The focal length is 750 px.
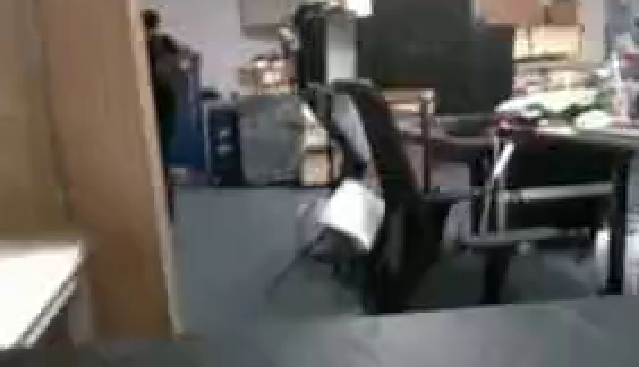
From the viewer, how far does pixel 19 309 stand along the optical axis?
2.744ft

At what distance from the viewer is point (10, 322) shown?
2.592 ft

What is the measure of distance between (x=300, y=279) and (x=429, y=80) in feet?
4.894

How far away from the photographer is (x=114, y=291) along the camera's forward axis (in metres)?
1.257

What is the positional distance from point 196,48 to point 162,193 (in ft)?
19.497

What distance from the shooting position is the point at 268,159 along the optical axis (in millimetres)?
6430

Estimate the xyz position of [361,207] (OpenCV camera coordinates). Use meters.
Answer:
(0.202, 0.124, 3.692)

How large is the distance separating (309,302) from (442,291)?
66.89 inches

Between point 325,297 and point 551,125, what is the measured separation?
59.26 inches

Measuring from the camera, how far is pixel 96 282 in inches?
51.71

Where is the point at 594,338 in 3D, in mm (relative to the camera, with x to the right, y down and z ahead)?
(225, 128, 609)

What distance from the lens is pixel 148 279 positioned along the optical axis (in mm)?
1171

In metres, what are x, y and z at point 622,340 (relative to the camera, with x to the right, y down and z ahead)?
(0.244, 0.127, 0.600)

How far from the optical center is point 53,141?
4.640 feet

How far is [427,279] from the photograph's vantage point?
177.8 centimetres

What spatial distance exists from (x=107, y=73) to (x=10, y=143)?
37.1 cm

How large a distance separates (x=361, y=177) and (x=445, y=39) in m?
1.453

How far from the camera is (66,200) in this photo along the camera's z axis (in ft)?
4.665
